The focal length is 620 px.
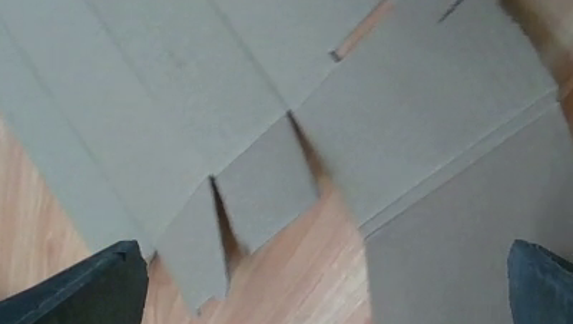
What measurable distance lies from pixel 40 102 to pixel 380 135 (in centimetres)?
22.6

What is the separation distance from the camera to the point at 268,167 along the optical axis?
9.77 inches

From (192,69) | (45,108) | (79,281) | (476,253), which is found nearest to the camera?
(79,281)

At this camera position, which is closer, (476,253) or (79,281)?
(79,281)

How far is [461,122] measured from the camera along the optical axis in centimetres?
18.8

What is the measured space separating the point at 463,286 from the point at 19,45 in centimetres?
27.4

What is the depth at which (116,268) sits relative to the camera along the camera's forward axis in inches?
5.23

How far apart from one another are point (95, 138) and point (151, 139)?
4.8 cm

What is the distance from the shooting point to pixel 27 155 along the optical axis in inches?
15.22

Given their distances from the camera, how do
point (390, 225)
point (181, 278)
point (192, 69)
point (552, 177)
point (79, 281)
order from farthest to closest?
1. point (181, 278)
2. point (192, 69)
3. point (390, 225)
4. point (552, 177)
5. point (79, 281)

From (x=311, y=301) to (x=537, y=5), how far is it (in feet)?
0.509

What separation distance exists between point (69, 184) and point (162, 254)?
0.084 metres

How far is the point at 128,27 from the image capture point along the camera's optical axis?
0.282 metres

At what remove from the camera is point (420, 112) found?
0.196m

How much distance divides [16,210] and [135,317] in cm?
32.5

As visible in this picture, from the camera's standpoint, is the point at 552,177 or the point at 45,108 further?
the point at 45,108

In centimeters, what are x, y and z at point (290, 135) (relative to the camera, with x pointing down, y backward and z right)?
(-1.0, -23.8, 0.2)

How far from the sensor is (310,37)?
217 mm

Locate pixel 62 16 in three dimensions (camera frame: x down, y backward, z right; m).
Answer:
(-0.071, -0.312, -0.110)

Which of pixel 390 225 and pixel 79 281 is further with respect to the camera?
pixel 390 225

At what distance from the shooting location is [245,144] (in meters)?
0.255

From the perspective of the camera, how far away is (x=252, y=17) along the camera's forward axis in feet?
0.760

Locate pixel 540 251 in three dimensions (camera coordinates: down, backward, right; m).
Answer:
(0.019, -0.127, 0.054)
